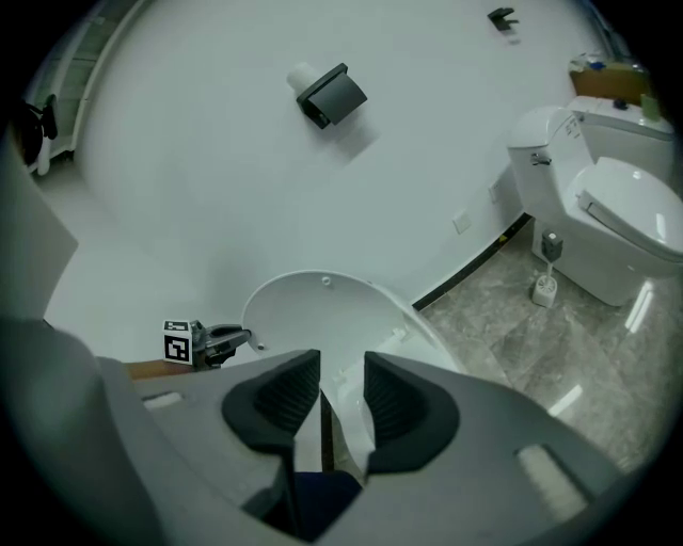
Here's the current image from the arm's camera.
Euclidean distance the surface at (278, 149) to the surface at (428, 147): 551 millimetres
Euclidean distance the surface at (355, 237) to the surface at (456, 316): 684 millimetres
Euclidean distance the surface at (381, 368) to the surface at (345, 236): 600 millimetres
